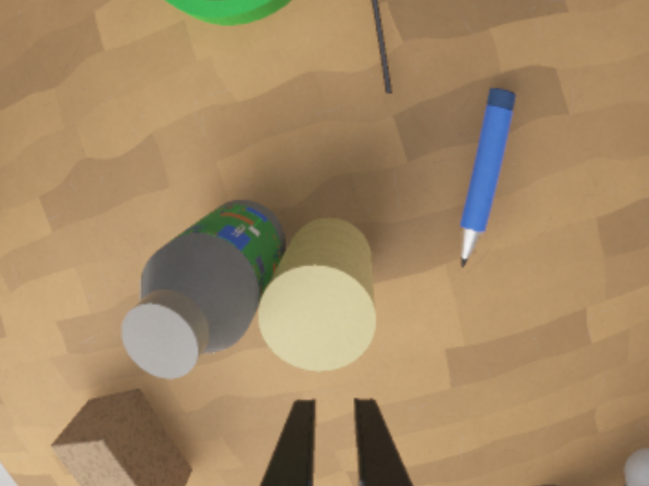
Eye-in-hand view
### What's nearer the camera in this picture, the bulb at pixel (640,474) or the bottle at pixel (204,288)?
The bottle is closest.

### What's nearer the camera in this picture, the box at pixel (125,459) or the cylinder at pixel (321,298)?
The cylinder is closest.

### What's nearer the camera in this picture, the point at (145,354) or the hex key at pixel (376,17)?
The point at (145,354) is closest.

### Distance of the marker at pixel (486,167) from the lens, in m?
Maybe 0.225 m.

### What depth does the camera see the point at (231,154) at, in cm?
Approximately 24.9 cm.

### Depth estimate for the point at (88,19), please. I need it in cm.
Its depth is about 23.0 cm.

